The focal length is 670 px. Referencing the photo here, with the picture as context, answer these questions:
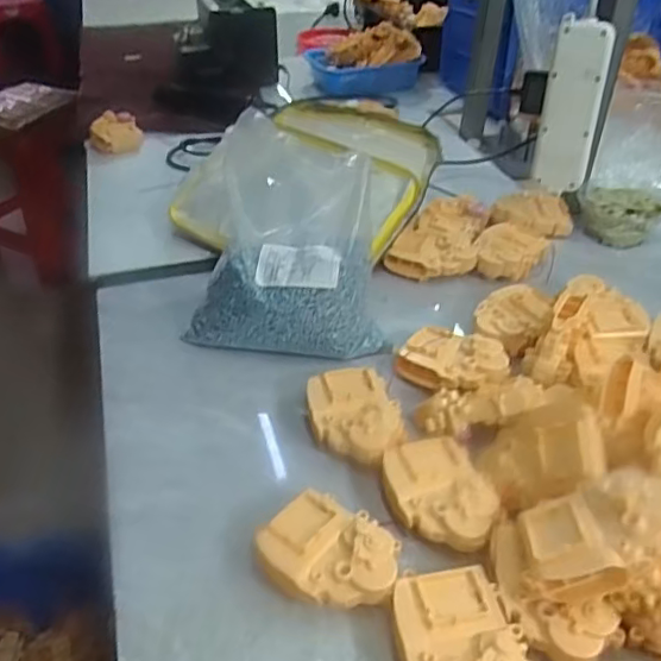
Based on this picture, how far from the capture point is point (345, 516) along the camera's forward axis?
0.481m

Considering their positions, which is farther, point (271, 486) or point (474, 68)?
point (474, 68)

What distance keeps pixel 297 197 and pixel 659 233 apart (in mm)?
493

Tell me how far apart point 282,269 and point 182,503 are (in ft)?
0.763

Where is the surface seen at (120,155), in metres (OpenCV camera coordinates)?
(-0.327, -0.273, 1.037)

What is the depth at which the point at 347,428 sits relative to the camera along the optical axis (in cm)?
54.4

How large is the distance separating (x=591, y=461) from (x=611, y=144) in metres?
0.621

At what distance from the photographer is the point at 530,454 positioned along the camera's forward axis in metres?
0.501

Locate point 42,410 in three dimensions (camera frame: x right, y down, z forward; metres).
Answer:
(-0.878, 0.244, 2.027)

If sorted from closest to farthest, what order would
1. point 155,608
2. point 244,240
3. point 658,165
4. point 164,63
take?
point 155,608 < point 244,240 < point 658,165 < point 164,63

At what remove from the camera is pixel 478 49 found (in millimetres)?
1018

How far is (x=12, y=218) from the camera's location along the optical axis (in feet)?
7.083

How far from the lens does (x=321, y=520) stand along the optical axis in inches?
18.58

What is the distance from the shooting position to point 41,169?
2029 millimetres

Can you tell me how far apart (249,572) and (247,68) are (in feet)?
3.263

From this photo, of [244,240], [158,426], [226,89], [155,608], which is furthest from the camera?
[226,89]

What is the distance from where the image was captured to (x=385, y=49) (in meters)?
1.267

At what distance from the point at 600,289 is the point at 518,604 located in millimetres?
379

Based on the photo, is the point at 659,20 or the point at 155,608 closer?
the point at 155,608

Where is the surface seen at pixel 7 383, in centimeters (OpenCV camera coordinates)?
(-98.8, 16.2, 203.8)

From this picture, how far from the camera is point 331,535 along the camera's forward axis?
1.520 feet

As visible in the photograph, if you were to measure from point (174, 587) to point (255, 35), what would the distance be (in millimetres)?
1032

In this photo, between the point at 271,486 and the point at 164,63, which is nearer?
the point at 271,486
